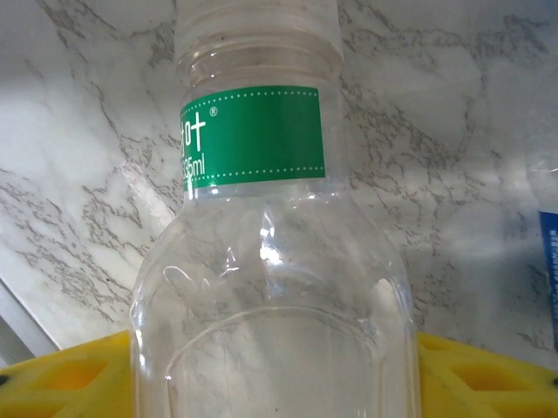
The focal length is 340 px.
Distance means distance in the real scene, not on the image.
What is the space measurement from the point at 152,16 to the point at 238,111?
5.7cm

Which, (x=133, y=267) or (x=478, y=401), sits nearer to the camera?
(x=478, y=401)

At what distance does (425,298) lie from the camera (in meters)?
0.12

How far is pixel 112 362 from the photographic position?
0.227 ft

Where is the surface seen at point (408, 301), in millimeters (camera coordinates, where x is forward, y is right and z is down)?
(113, 43, 30)

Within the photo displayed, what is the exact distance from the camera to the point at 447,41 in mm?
106

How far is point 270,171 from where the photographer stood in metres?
0.08

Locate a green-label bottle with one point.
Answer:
[270,287]

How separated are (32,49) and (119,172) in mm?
48

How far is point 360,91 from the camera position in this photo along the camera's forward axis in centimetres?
10.8

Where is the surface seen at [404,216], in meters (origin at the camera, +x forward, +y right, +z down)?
(0.112, 0.041, 0.001)

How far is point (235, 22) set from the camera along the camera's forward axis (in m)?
0.08

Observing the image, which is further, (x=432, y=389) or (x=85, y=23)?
(x=85, y=23)

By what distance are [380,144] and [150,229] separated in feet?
0.27

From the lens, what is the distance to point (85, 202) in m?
0.12

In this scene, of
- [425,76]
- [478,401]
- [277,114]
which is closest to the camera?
[478,401]

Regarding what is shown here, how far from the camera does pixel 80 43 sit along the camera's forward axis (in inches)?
4.30

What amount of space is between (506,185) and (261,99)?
0.09m
